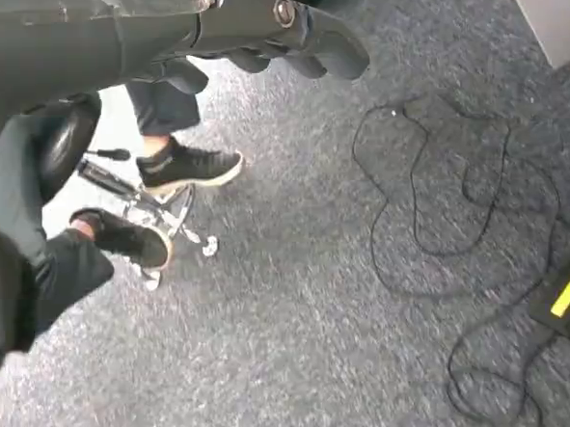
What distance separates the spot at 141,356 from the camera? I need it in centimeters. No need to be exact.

It's roughly 104 centimeters from the lens.

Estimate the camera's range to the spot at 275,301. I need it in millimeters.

About 878 millimeters from the camera.

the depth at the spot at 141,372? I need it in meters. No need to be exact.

Close to 1.01 meters.

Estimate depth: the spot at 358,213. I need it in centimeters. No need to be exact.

About 86 centimeters.

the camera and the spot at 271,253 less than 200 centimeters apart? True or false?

true

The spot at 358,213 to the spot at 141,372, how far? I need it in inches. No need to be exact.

About 26 inches.

